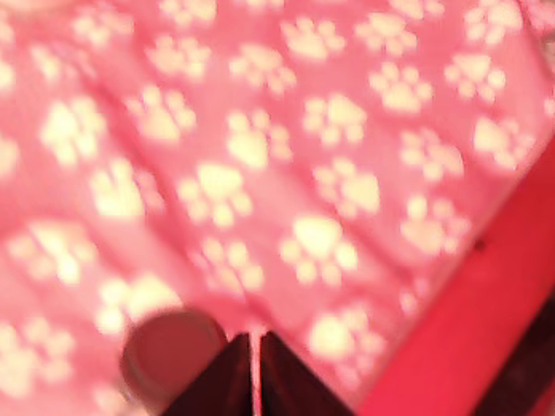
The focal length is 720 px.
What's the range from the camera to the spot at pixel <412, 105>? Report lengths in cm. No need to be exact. 35 cm.
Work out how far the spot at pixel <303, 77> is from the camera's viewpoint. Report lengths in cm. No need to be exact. 35 cm.
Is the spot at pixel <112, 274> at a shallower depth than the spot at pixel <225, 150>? Yes.
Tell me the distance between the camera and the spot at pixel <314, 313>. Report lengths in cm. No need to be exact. 28 cm.
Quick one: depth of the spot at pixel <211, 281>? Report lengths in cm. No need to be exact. 27 cm.
